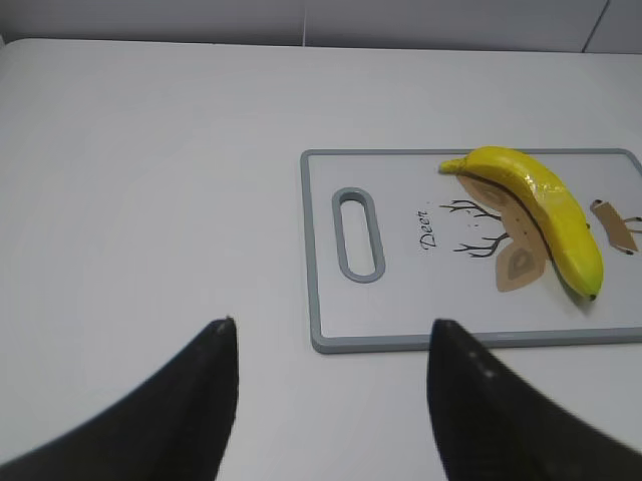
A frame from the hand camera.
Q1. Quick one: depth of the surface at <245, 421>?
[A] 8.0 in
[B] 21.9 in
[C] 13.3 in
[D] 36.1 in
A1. C

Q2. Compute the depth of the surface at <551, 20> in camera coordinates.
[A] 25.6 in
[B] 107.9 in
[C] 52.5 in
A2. A

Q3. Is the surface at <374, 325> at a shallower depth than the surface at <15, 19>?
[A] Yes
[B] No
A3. A

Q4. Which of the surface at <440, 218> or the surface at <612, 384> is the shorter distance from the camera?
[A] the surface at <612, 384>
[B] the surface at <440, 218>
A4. A

